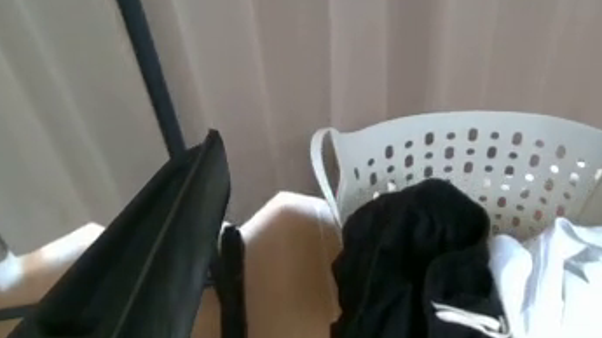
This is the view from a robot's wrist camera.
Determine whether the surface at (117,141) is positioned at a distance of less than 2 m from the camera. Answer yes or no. Yes
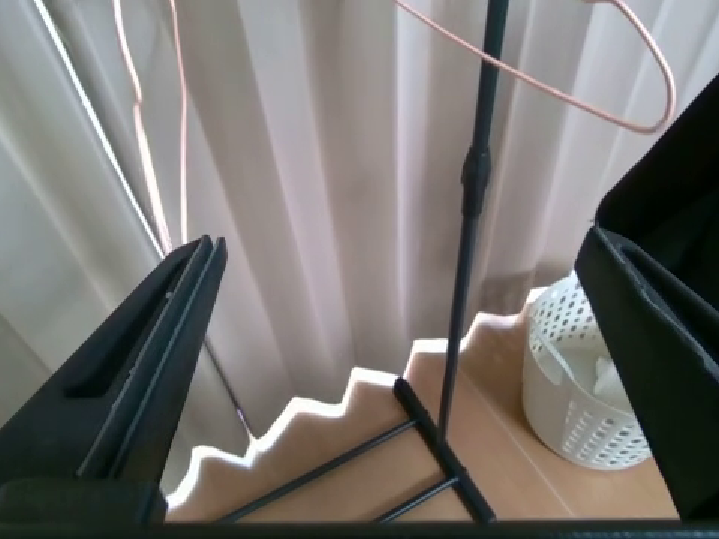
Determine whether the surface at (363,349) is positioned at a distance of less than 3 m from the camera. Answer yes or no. Yes
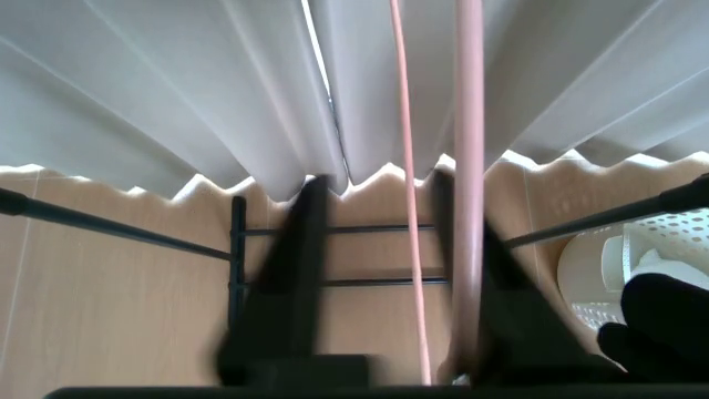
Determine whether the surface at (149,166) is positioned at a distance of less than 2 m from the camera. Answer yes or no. Yes
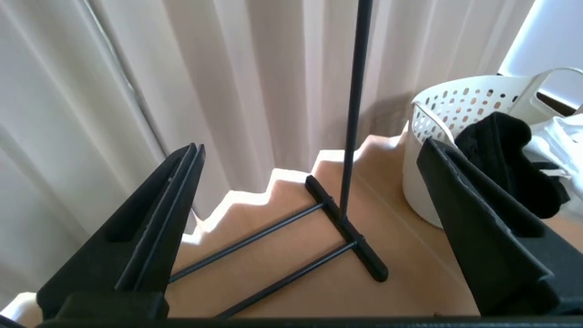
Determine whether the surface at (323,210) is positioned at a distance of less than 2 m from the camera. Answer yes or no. Yes
